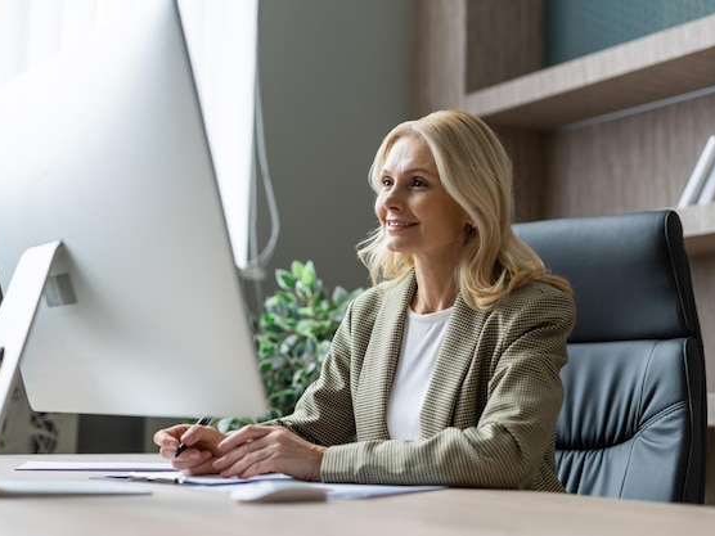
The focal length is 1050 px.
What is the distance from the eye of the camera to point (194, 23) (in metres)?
3.24

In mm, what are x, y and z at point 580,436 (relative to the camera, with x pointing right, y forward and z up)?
(388, 1833, -293)

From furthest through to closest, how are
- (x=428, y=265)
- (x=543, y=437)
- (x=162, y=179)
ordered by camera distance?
(x=428, y=265)
(x=543, y=437)
(x=162, y=179)

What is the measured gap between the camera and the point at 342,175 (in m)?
3.54

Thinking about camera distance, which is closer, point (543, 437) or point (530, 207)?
point (543, 437)

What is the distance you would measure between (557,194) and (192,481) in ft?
8.32

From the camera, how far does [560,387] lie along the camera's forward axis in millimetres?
1507

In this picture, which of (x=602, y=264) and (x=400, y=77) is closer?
(x=602, y=264)

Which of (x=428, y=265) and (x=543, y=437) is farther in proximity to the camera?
(x=428, y=265)

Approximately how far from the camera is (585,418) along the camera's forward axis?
5.98 ft

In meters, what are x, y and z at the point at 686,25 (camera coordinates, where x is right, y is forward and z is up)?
(0.90, 2.87, 0.66)

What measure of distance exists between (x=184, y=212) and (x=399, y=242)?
2.48 feet

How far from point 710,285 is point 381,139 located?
120 cm

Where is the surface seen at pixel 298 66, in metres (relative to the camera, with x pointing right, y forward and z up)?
(-0.19, 3.47, 0.67)

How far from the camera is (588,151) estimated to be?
11.5 ft

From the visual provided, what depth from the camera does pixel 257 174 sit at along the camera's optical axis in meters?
3.34

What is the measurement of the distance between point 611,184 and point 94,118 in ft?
8.26

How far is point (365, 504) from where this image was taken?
1.06m

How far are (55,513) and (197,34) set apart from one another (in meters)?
2.47

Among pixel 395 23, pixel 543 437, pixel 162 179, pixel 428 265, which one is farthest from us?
pixel 395 23

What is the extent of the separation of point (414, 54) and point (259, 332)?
1311 millimetres

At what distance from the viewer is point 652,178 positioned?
128 inches

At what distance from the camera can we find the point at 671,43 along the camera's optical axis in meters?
2.90
